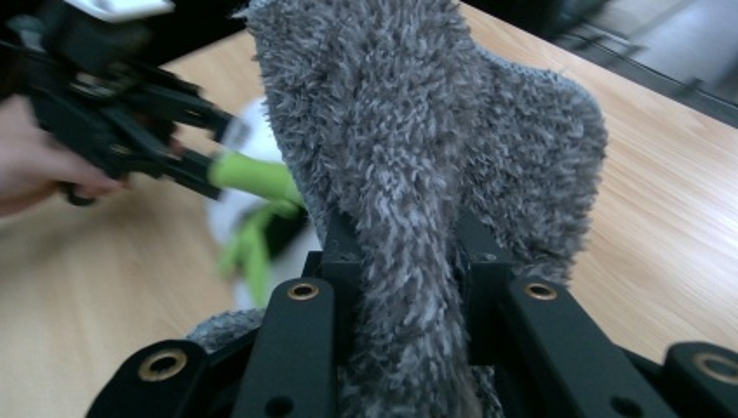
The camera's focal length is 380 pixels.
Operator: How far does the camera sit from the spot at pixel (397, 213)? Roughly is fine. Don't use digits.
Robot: Seventy-nine millimetres.
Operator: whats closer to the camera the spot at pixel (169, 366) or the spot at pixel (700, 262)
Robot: The spot at pixel (169, 366).
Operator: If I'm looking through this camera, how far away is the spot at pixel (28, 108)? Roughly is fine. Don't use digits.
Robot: Two hundred seventeen millimetres.
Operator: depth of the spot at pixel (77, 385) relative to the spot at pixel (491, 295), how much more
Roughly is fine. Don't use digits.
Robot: One hundred seventy-one millimetres.
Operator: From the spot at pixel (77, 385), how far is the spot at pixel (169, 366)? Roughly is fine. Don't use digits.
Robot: Two hundred sixty-four millimetres.
